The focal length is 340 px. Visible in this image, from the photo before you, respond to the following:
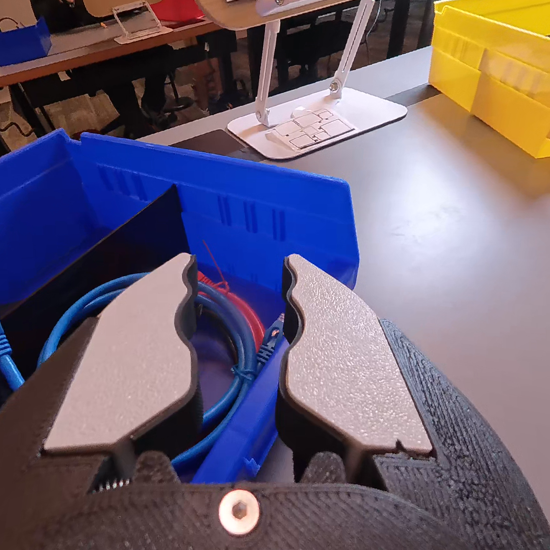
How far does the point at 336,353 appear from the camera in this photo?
0.08m

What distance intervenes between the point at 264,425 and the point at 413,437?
10.2 centimetres

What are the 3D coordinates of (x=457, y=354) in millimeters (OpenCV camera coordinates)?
(117, 52, 232)

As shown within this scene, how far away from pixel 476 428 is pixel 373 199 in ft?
1.04

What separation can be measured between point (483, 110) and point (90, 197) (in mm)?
477

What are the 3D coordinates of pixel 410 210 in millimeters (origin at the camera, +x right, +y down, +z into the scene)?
(129, -63, 345)

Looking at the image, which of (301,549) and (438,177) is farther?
(438,177)

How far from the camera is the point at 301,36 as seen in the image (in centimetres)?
206.7

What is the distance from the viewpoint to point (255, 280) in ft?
0.92

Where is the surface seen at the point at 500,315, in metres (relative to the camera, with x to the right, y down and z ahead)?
(0.155, 0.028, 0.252)

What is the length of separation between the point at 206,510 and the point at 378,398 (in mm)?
42

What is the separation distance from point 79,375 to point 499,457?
8.5cm

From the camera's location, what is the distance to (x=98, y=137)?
0.28 metres

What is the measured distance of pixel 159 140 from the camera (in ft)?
1.69

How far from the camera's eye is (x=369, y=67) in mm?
661

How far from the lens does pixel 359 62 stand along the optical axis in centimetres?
299.4

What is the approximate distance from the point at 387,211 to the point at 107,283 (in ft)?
0.87

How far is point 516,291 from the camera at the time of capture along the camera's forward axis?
0.27 m

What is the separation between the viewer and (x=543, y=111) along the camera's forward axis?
363 millimetres
